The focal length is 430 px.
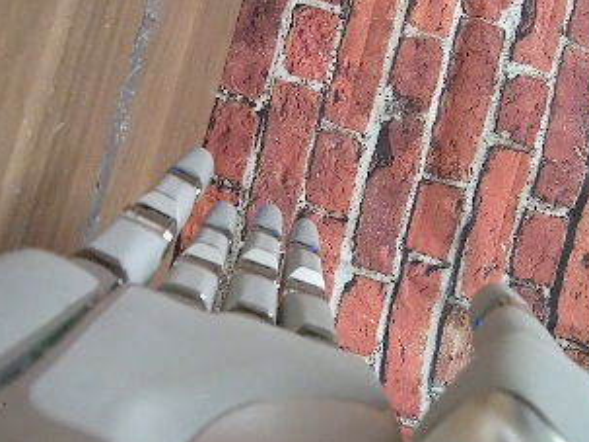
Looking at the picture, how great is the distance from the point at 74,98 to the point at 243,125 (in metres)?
0.316

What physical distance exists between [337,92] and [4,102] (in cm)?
41.4

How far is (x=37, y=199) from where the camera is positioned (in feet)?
0.616

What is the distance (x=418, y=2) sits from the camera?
52.3cm

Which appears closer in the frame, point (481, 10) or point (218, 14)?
point (218, 14)

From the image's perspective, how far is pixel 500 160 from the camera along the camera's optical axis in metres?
0.528

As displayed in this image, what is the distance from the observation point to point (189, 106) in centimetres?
39.2

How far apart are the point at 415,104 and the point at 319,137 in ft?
0.410

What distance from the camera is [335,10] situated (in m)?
0.519

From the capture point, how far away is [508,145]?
0.529 m

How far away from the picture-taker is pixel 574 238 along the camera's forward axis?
21.00 inches

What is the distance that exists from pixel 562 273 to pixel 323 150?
332mm

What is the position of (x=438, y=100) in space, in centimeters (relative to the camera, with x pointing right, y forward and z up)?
(17.9, 52.9, 13.9)

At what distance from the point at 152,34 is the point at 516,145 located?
450 mm

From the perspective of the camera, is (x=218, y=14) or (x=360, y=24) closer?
(x=218, y=14)

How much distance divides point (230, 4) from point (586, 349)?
567 millimetres

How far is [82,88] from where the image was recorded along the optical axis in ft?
0.651

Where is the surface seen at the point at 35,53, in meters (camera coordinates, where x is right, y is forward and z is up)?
(-0.093, 0.159, 0.056)

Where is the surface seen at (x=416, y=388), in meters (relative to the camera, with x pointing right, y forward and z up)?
(0.151, 0.534, -0.189)

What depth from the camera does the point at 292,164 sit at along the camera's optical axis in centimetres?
51.3
